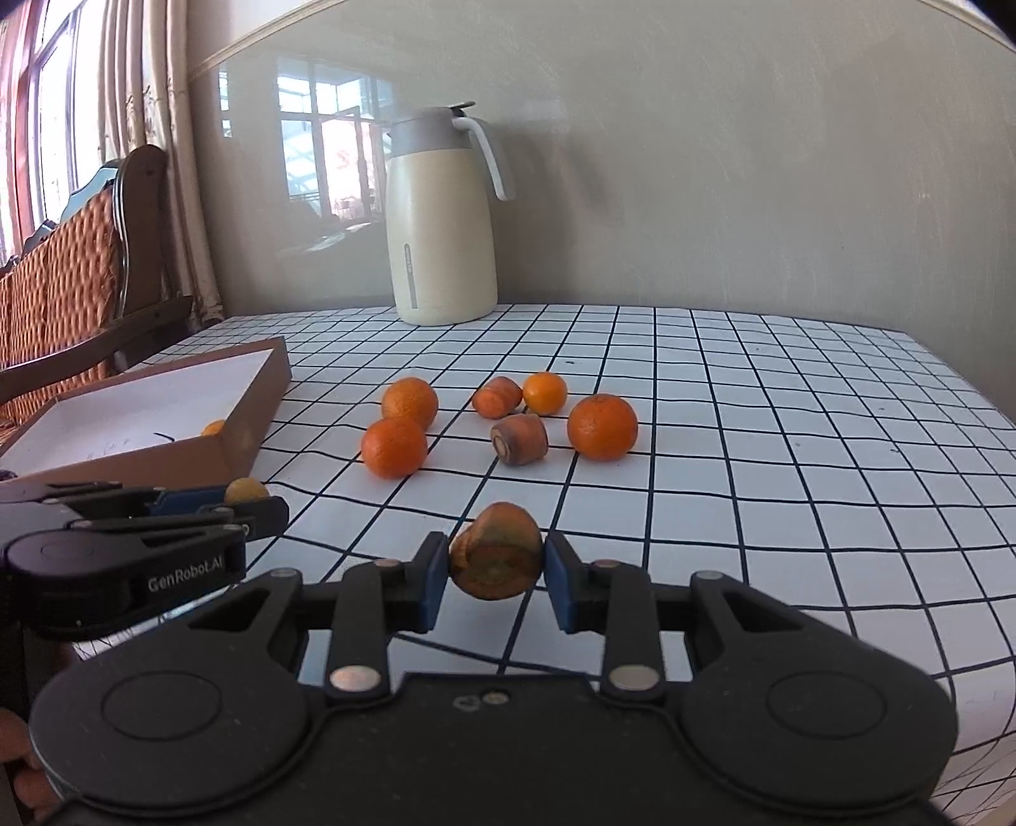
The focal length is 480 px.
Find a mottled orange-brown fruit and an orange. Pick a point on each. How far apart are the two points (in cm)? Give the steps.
Mottled orange-brown fruit: pixel (601, 422), depth ≈ 27.0 cm
Orange: pixel (393, 445), depth ≈ 27.2 cm
Gap across the image ≈ 12.1 cm
Depth gap = 27.2 - 27.0 = 0.2 cm
Straight-line distance = √(gap across the image² + depth gap²) = √(12.1² + 0.2²) = 12.1 cm
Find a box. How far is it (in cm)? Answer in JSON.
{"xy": [132, 428], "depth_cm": 38.3}
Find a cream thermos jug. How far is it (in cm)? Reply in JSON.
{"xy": [435, 196], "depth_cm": 50.3}
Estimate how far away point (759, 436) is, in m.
0.29
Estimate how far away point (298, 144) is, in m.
0.65
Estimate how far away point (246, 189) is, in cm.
71.4
